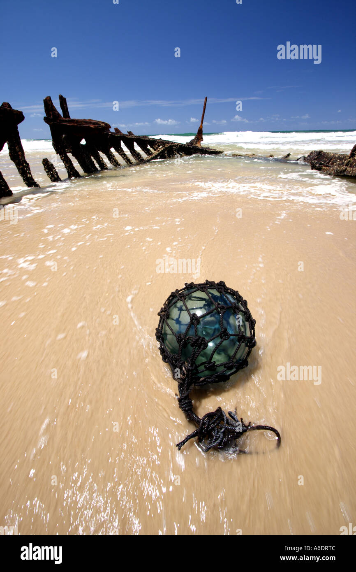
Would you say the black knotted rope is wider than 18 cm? yes
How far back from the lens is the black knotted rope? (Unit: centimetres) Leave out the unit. 89.7
